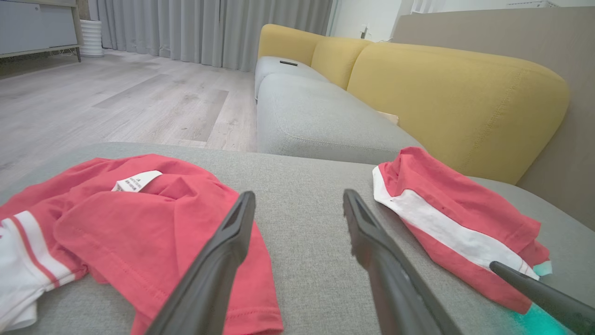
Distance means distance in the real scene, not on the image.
Input: how far apart pixel column 160, row 106 and pixel column 347, row 134
A rough figure will do.
Output: 140 centimeters
Input: Say which is nearer to the lens: pixel column 467, row 168 or pixel column 325, row 181.
Output: pixel column 325, row 181
Input: Quick one: depth of pixel column 96, row 24? A rough figure will do.
Output: 226 centimeters
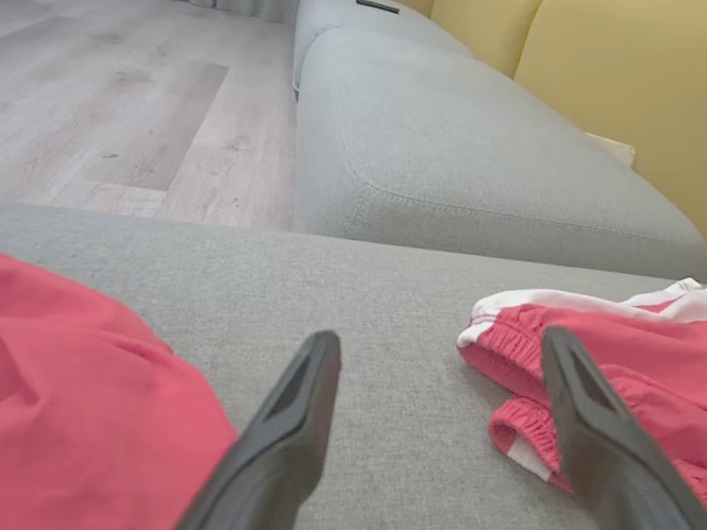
Input: how far apart pixel column 485, row 315 and pixel column 578, row 56
A rough figure will do.
Output: 118 centimeters
Input: Say which is nearer to the lens: pixel column 578, row 56 or pixel column 650, row 95.
Output: pixel column 650, row 95
Input: Quick one: depth of pixel column 604, row 19? A rough figure will do.
Output: 113 centimeters
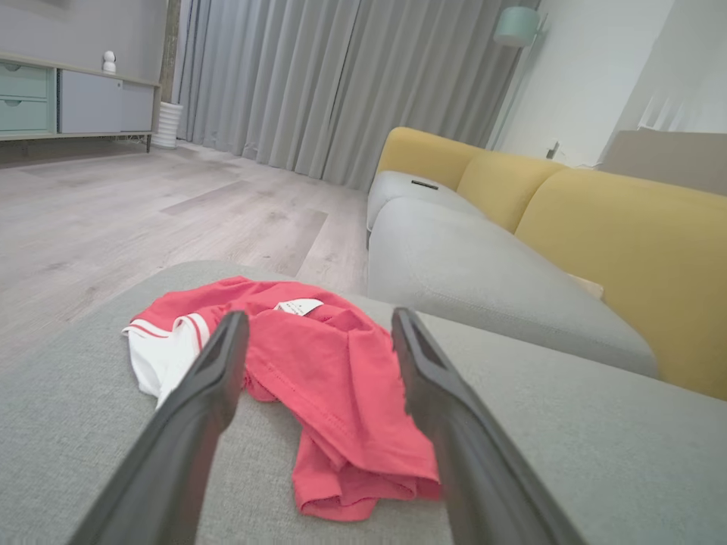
Input: how far apart pixel column 2, row 163 and pixel column 535, row 406
A rough figure will do.
Output: 238 centimeters
Input: Say which is nearer to the lens: pixel column 2, row 163 or pixel column 453, row 275.
Output: pixel column 453, row 275
Input: Quick one: depth of pixel column 444, row 42? A rough figure will do.
Output: 343 centimeters
